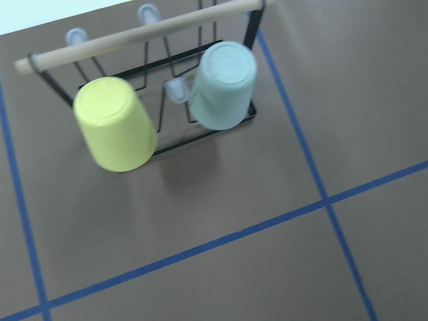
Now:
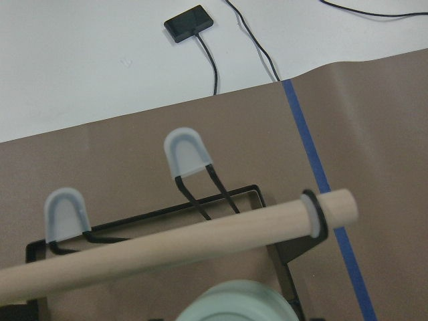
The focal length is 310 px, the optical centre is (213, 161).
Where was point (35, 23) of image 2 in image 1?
out of view
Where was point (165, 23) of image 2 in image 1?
out of view
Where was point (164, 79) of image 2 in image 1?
out of view
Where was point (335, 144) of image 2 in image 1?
hidden
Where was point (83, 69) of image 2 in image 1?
out of view
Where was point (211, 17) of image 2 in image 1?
out of view
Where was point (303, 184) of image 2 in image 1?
hidden
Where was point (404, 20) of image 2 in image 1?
out of view
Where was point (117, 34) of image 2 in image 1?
out of view
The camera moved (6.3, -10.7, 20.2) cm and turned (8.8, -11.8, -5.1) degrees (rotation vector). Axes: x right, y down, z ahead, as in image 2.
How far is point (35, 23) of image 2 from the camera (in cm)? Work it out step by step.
Same point in image 1: out of view, so can't triangulate
Depth ≈ 57.5 cm
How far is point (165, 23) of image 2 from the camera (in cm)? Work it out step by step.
Same point in image 1: out of view, so can't triangulate
Depth ≈ 52.9 cm
